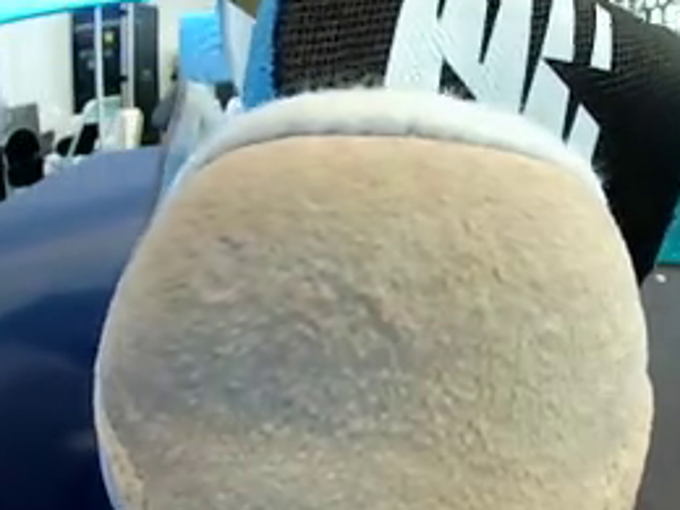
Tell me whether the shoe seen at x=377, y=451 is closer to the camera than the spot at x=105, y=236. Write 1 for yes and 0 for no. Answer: 1
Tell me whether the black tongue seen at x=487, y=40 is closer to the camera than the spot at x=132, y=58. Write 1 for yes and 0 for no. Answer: 1
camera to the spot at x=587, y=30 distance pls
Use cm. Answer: 6.6 centimeters
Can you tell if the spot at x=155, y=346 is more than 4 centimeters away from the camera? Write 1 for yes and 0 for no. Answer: 1
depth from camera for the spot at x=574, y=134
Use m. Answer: 0.065 meters
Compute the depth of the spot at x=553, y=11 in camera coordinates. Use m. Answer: 0.065 meters
